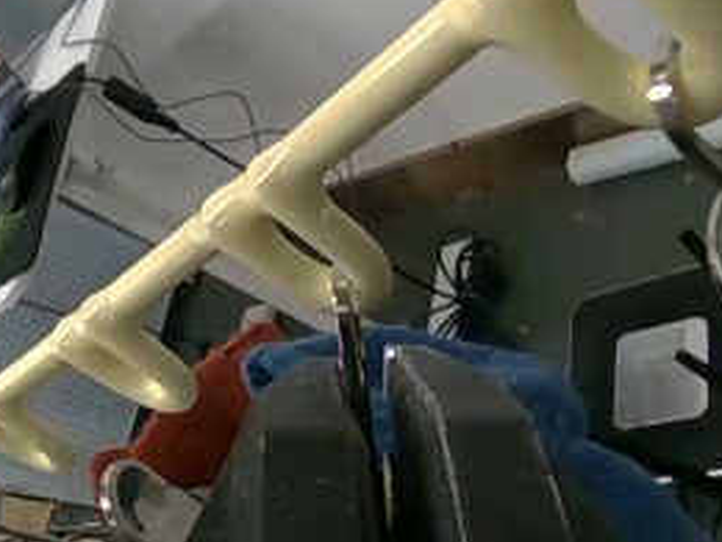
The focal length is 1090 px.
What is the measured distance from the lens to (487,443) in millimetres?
78

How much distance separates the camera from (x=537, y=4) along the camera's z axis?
0.330 feet

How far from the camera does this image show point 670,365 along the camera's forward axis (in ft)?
3.362

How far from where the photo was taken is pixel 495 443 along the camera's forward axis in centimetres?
7.8

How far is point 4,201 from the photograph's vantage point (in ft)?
3.553

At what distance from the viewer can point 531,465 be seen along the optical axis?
0.250ft

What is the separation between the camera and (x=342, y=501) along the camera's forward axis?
0.072 m
